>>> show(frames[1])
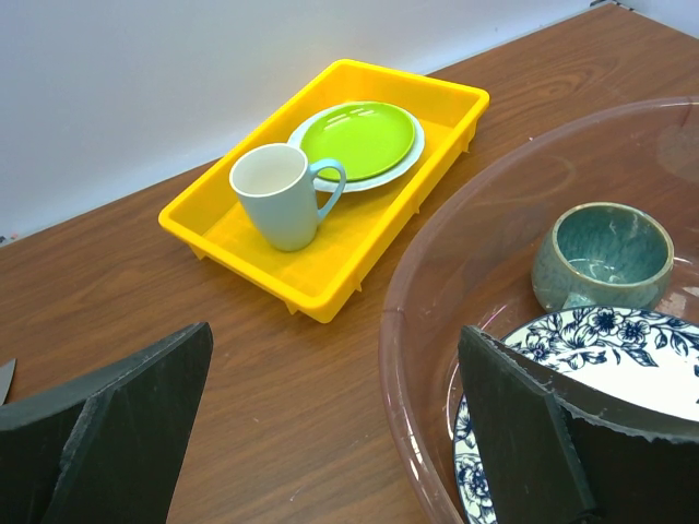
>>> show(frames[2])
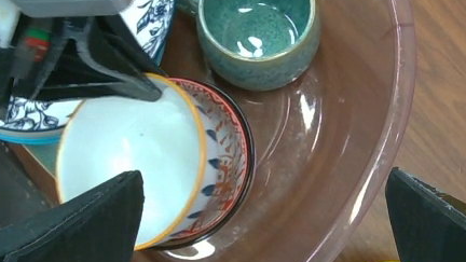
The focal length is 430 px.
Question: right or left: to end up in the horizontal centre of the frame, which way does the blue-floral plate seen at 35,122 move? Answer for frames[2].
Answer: right

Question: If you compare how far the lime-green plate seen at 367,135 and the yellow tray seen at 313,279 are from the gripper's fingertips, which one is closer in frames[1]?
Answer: yellow tray

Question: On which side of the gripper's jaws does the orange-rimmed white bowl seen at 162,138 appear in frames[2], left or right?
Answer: left

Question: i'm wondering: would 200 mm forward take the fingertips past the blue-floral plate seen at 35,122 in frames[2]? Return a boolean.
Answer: true

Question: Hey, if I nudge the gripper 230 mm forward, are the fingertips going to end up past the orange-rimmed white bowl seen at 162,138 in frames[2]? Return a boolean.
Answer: true

